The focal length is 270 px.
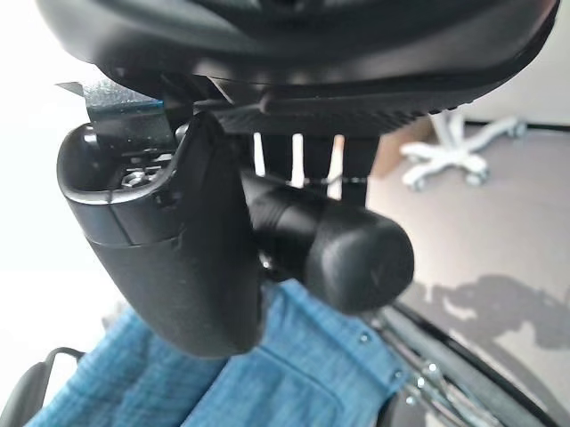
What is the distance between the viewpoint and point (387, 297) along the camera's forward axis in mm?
85

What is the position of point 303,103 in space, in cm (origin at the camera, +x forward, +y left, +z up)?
(6.4, -0.5, 2.8)

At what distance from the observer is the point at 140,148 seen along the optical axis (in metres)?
0.061

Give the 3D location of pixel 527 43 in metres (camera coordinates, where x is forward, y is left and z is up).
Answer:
(0.051, -0.047, 0.035)

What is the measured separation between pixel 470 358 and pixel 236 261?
0.245 m

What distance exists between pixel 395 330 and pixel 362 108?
240 millimetres

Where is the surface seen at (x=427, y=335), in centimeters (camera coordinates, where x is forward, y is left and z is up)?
(24.0, -12.8, -10.1)

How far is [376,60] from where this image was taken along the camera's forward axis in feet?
0.161

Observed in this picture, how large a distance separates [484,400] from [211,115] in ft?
0.928

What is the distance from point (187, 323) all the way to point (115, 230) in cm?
3.4

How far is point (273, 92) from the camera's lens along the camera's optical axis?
2.37 inches

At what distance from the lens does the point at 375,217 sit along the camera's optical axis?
7.9 cm

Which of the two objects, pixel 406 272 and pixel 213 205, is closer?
pixel 213 205

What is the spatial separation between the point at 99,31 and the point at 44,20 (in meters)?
0.012

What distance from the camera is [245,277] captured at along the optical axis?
0.257 ft

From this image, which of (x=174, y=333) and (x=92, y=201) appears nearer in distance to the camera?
(x=92, y=201)

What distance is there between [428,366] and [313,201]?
0.232 m

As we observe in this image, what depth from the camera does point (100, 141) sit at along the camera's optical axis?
2.41 inches

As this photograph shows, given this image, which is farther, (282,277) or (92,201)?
(282,277)

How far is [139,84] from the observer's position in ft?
0.186

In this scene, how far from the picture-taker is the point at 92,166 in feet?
0.208
